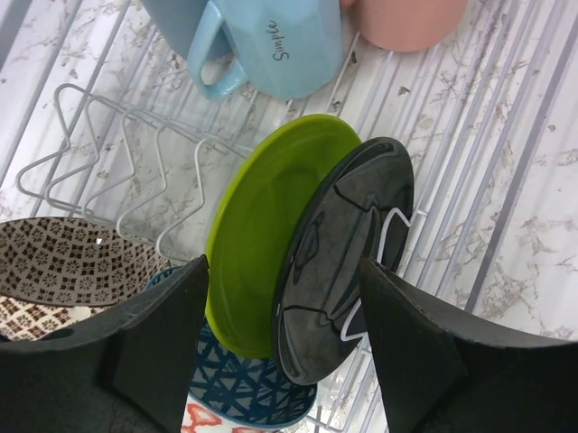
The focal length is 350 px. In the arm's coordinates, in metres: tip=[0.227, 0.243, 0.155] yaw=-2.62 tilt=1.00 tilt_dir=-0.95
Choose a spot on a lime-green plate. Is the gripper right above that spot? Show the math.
Lime-green plate: at (267, 196)
Where the gripper would land: (286, 266)
Error right in the picture ~ -0.014 m
Error up in the picture ~ 0.037 m
Picture right, in the arm's axes = (cos(yaw), sin(yaw)) = (cos(-2.62), sin(-2.62)) = (-0.867, -0.498)
Picture up, in the arm's axes = (-sin(yaw), cos(yaw)) = (0.498, -0.867)
Move = error right * picture right + error up * picture up = -0.014 * (-0.867, -0.498) + 0.037 * (0.498, -0.867) = (0.031, -0.025) m
Target = tip + move = (0.227, 0.243) + (0.031, -0.025) = (0.258, 0.218) m
Distance to move = sqrt(0.031**2 + (-0.025)**2) = 0.040 m
Lined up (within 0.02 m)? 0.040 >= 0.02, so no
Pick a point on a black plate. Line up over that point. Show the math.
Black plate: at (338, 230)
Where the gripper would land: (286, 266)
Error right in the picture ~ 0.023 m
Error up in the picture ~ 0.018 m
Picture right, in the arm's axes = (cos(yaw), sin(yaw)) = (cos(-2.62), sin(-2.62)) = (-0.867, -0.498)
Picture up, in the arm's axes = (-sin(yaw), cos(yaw)) = (0.498, -0.867)
Move = error right * picture right + error up * picture up = 0.023 * (-0.867, -0.498) + 0.018 * (0.498, -0.867) = (-0.011, -0.027) m
Target = tip + move = (0.227, 0.243) + (-0.011, -0.027) = (0.216, 0.216) m
Distance to move = sqrt((-0.011)**2 + (-0.027)**2) = 0.029 m
Lined up before the move (within 0.02 m)? 0.029 >= 0.02, so no
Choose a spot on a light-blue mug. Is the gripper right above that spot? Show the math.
Light-blue mug: at (285, 42)
Where the gripper would land: (286, 266)
Error right in the picture ~ -0.005 m
Error up in the picture ~ 0.133 m
Picture right, in the arm's axes = (cos(yaw), sin(yaw)) = (cos(-2.62), sin(-2.62)) = (-0.867, -0.498)
Picture up, in the arm's axes = (-sin(yaw), cos(yaw)) = (0.498, -0.867)
Move = error right * picture right + error up * picture up = -0.005 * (-0.867, -0.498) + 0.133 * (0.498, -0.867) = (0.071, -0.113) m
Target = tip + move = (0.227, 0.243) + (0.071, -0.113) = (0.298, 0.130) m
Distance to move = sqrt(0.071**2 + (-0.113)**2) = 0.133 m
Lined up (within 0.02 m)? 0.133 >= 0.02, so no
